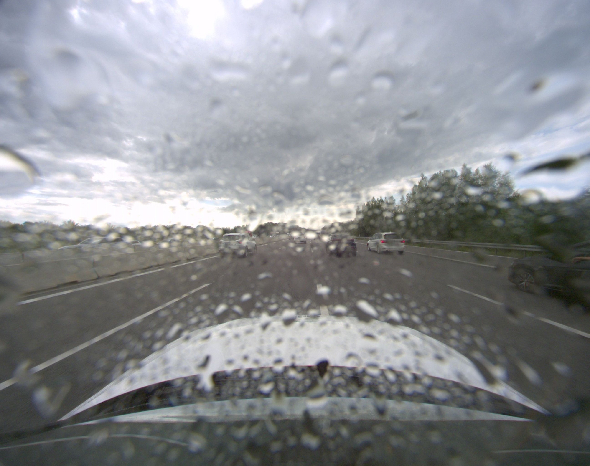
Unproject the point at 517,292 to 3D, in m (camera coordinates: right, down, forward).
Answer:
(5.49, 1.51, 5.56)

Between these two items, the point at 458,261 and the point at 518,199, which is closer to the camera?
the point at 458,261

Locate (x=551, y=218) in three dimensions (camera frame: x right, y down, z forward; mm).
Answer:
(15892, -835, 13909)

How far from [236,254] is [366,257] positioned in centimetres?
816

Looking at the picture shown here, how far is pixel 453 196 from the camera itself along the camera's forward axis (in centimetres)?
2695

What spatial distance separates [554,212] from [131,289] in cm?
2239

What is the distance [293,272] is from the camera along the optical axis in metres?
8.89

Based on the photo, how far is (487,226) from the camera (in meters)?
21.2

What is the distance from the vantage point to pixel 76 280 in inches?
297

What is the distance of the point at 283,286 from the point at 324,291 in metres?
1.29

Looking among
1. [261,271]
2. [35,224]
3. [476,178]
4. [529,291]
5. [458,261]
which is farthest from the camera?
[35,224]

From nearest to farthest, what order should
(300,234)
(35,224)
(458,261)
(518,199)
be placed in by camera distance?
1. (458,261)
2. (518,199)
3. (300,234)
4. (35,224)

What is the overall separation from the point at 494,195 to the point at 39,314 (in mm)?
31013

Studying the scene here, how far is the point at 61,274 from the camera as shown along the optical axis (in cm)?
718

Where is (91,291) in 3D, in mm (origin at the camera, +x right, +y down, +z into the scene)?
(-5922, 1691, 6293)

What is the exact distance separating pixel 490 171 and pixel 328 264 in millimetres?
23861

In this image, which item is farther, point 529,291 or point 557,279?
point 529,291

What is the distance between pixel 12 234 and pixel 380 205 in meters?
101

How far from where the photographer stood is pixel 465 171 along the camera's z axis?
2436 cm

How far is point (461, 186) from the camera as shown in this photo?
24.5 meters

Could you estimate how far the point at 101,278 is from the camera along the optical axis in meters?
8.45

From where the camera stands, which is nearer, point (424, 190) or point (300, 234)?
point (424, 190)

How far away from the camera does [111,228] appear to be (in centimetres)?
6835
